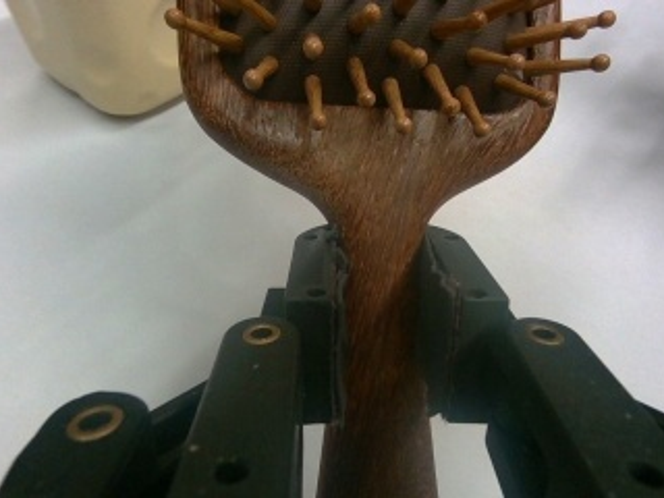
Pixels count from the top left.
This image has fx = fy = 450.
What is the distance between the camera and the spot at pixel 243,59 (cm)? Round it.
8 cm

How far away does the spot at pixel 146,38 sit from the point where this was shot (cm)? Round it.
20 cm

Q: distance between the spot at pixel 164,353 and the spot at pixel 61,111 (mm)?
151 mm

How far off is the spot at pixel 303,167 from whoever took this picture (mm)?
87 mm

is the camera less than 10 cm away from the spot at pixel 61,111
no

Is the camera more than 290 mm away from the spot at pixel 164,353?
no

